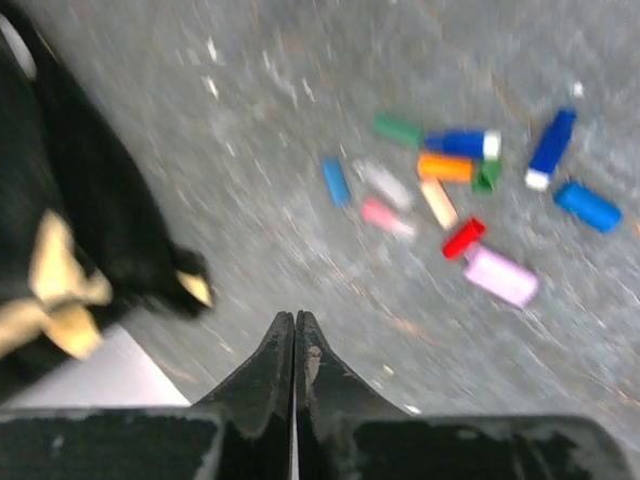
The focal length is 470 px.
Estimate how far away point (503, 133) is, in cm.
25.7
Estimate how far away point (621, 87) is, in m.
0.221
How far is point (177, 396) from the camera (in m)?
0.618
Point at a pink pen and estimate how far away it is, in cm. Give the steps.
Position in the image: (379, 213)
Edges: (362, 205), (413, 235)
Size in pixels = √((413 − 362)² + (235 − 205)²) = 59 px
Actual size ≈ 4.1 cm
Depth = focal length × actual size ÷ size in pixels = 470 × 4.1 ÷ 59 = 32.7 cm
